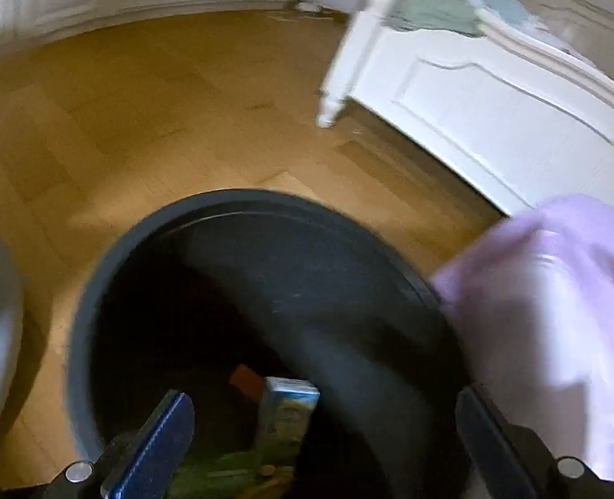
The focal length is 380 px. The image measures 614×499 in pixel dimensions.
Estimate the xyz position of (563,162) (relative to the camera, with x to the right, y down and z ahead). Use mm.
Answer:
(728, -273, 907)

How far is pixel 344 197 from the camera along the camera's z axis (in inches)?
42.88

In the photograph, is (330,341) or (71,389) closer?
(71,389)

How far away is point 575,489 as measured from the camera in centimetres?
5.1

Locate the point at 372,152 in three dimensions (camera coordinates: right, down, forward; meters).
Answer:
(0.228, -0.347, 1.318)

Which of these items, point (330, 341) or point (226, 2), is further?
point (226, 2)

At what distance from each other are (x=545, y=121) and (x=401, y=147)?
61.4 centimetres

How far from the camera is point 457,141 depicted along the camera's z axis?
1.090 meters

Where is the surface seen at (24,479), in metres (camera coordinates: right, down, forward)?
(-0.453, 0.338, 0.395)

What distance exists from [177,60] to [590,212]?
4.967 feet

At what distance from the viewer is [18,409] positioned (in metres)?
0.462

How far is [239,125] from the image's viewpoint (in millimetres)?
1161

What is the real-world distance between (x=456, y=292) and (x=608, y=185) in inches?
37.56

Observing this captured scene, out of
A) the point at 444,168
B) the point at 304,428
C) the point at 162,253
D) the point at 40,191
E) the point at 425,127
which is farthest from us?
the point at 444,168

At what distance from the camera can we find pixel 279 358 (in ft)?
1.445

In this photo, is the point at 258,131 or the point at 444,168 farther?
the point at 444,168

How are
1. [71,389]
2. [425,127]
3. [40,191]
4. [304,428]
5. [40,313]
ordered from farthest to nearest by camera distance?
[425,127] > [40,191] > [40,313] > [304,428] > [71,389]

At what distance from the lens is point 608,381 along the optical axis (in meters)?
0.139

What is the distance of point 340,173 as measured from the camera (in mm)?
1164

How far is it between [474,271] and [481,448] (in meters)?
0.213

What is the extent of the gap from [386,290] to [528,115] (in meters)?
0.911

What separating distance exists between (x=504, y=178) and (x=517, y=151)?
9.8cm

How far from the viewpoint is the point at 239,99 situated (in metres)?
1.267
